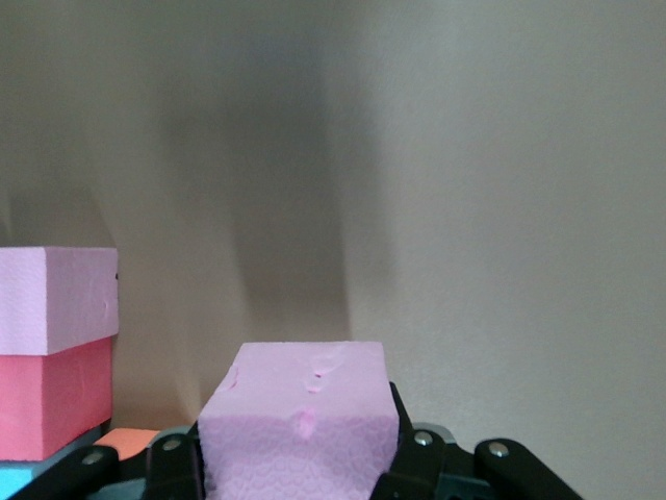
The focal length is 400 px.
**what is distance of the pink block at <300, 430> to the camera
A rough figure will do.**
~11cm

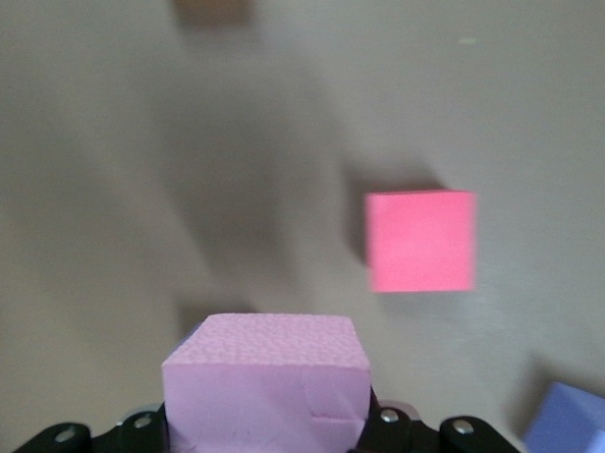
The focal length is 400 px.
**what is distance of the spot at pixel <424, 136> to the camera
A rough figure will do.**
~28cm

